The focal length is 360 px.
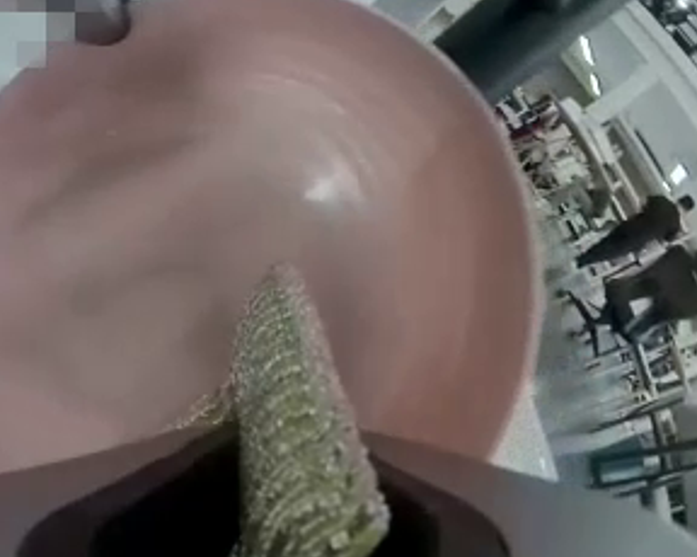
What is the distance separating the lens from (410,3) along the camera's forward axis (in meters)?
2.158

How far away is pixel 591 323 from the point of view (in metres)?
2.719

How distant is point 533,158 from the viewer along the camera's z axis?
183.80 inches

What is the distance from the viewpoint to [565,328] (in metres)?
2.597

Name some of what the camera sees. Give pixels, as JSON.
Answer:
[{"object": "gold mesh scrubber", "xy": [296, 393]}]

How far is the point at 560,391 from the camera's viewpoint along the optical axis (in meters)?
1.990

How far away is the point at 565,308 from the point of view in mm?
2854

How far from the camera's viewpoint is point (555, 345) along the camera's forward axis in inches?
88.55
